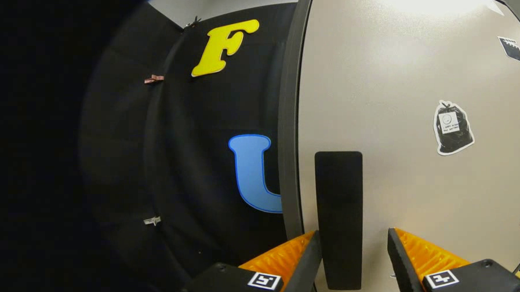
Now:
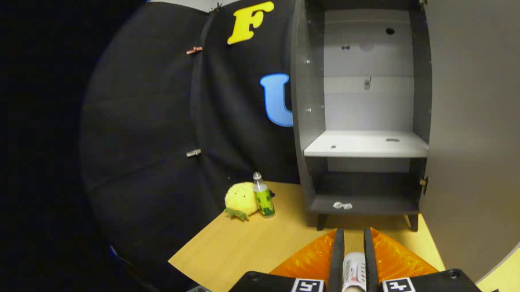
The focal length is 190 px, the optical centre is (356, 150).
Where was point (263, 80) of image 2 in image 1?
[234, 141]
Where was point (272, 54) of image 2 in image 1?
[248, 99]
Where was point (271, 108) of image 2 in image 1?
[244, 183]
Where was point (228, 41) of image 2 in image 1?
[193, 72]
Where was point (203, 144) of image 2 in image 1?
[162, 211]
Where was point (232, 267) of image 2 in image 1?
out of view
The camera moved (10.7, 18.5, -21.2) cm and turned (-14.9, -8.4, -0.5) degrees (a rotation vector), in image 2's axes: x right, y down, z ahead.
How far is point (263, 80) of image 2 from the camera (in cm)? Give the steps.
In image 1: (234, 141)
Lens distortion: too large to triangulate
Depth by eye ~ 76.7 cm
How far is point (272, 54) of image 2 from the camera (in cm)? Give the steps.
In image 1: (248, 99)
Lens distortion: too large to triangulate
Depth by eye ~ 72.4 cm
